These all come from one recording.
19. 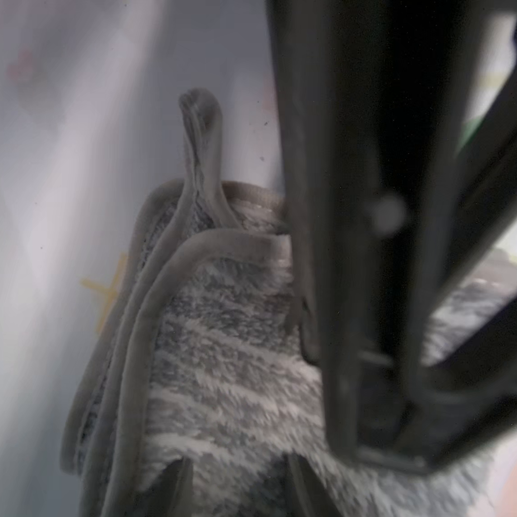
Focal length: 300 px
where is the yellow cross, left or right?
Left
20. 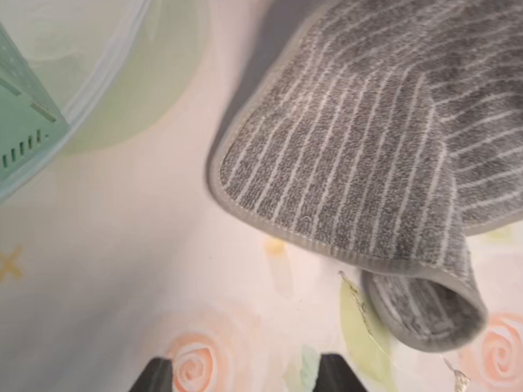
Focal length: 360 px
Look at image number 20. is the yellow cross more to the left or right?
Left
